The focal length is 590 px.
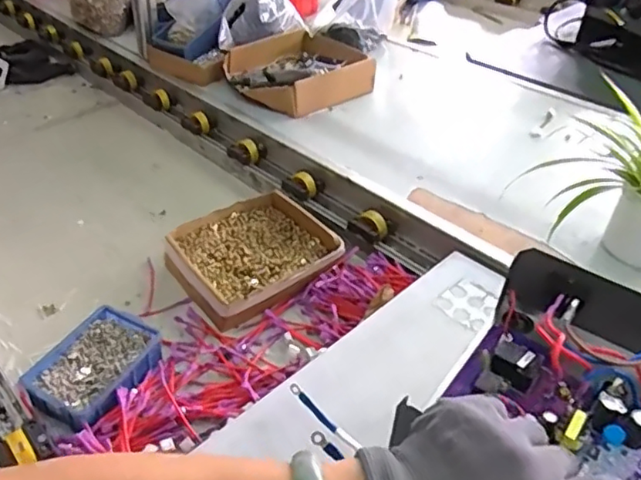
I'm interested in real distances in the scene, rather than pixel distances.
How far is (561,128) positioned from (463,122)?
29.0cm

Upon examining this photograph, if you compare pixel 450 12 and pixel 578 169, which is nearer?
pixel 578 169

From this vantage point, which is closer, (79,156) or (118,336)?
(118,336)

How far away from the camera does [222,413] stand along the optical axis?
67.7cm

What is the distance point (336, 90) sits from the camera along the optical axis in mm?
1123

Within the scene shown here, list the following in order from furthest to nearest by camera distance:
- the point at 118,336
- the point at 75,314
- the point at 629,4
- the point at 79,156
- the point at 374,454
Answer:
the point at 629,4 → the point at 79,156 → the point at 75,314 → the point at 118,336 → the point at 374,454

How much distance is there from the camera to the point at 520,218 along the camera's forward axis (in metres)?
0.848

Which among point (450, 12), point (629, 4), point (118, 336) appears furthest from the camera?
point (450, 12)

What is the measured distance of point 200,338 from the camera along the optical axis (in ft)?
2.525

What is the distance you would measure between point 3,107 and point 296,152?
75.6 centimetres

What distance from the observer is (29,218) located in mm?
983

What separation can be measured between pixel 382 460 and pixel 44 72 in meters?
1.421

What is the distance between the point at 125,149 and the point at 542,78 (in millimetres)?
896

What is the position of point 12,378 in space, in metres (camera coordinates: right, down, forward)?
(-0.385, 0.174, 0.702)

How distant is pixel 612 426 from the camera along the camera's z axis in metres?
0.438

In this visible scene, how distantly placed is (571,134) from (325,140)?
1.372 feet

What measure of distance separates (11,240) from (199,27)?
1.937 feet

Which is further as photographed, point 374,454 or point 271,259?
point 271,259

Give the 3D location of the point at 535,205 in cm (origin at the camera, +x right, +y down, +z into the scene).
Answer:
(28.6, -4.7, 83.7)

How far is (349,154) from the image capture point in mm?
1071

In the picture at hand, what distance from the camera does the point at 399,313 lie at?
72.7 centimetres

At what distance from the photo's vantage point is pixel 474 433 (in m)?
0.342

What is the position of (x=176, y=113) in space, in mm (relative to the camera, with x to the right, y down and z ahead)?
(-302, -264, 1197)
